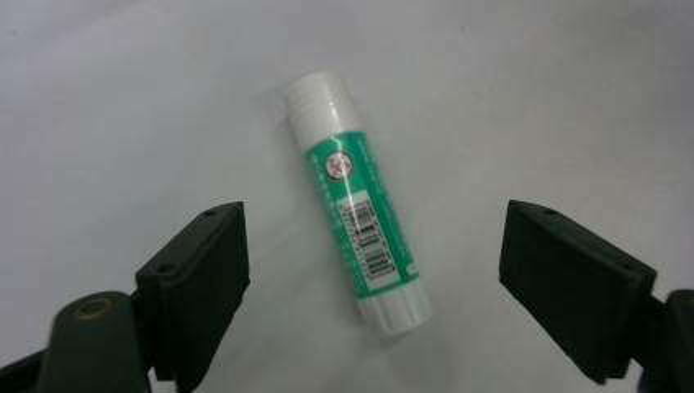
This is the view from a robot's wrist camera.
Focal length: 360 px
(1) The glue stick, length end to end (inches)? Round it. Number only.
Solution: 4
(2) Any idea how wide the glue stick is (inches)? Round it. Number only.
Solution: 1
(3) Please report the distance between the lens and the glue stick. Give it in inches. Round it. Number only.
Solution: 5
